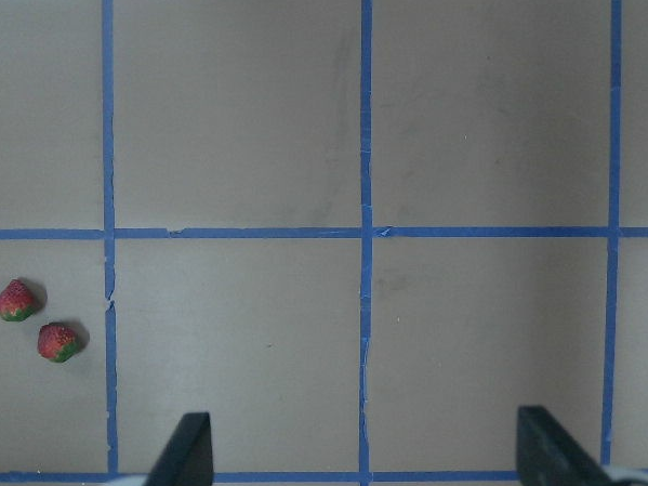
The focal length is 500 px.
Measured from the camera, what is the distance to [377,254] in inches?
18.78

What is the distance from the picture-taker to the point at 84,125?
0.467m

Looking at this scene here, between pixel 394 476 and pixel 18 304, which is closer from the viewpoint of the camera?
pixel 18 304

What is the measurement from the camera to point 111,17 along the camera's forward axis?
46.1 centimetres

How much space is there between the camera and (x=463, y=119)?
1.543ft

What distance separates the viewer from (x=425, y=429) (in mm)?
487

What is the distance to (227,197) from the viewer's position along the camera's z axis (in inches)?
18.59

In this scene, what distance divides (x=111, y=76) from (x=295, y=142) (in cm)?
18.1

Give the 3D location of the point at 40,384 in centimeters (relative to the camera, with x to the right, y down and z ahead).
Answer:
(-27.2, 13.6, 48.0)

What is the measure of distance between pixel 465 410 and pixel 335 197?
24.1 centimetres

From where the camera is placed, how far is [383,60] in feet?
1.530

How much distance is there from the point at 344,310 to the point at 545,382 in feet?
0.680

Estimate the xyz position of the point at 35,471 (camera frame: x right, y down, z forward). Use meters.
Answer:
(-0.280, 0.222, 0.486)

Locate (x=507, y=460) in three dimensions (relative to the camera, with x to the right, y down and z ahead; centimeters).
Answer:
(17.9, 21.2, 49.0)

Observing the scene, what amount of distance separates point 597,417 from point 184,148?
1.552ft

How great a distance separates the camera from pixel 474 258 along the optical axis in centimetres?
47.8

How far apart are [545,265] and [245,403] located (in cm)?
31.6

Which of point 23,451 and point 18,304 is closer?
point 18,304

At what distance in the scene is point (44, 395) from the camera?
481 mm

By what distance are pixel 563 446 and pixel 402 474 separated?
409 mm

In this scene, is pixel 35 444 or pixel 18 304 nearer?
pixel 18 304
